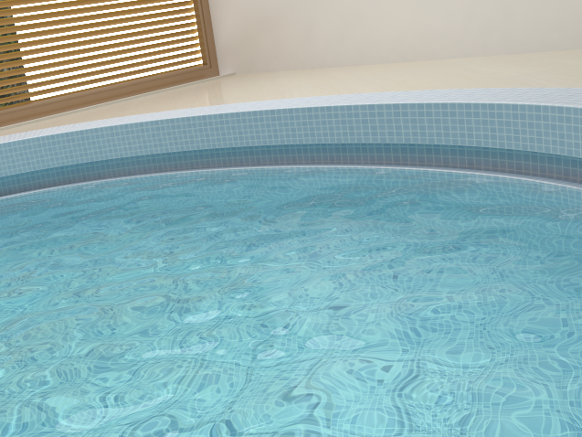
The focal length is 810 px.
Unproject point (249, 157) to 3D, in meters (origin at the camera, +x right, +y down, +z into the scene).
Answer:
(-0.24, -0.36, 4.75)

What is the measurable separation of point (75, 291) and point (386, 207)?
4.42 ft

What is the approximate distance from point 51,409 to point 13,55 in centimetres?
531

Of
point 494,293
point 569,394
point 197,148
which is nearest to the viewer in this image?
point 569,394

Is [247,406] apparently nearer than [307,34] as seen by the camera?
Yes

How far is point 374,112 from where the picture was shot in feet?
13.6

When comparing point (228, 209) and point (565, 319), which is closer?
point (565, 319)

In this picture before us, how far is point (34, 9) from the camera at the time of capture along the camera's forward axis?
6813mm

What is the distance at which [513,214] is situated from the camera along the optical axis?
3.14m

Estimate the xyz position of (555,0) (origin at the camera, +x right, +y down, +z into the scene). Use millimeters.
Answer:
(1830, -1512, 5833)

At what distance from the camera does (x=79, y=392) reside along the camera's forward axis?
6.85 ft

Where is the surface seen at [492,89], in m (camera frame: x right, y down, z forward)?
(0.96, -0.62, 4.01)

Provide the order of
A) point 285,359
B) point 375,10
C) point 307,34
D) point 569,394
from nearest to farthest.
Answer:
point 569,394
point 285,359
point 375,10
point 307,34

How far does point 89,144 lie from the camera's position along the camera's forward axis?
15.9 feet

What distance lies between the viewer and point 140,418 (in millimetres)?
1914

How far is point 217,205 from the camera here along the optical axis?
3.91 meters

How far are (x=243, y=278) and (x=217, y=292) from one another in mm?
137

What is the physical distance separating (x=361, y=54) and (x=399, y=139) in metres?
3.08

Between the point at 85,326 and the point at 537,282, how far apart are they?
4.57 ft

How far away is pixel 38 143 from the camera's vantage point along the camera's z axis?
4.80 metres

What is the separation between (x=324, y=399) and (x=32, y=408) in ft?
2.48

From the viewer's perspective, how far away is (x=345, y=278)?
268 cm

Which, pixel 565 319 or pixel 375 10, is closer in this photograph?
pixel 565 319
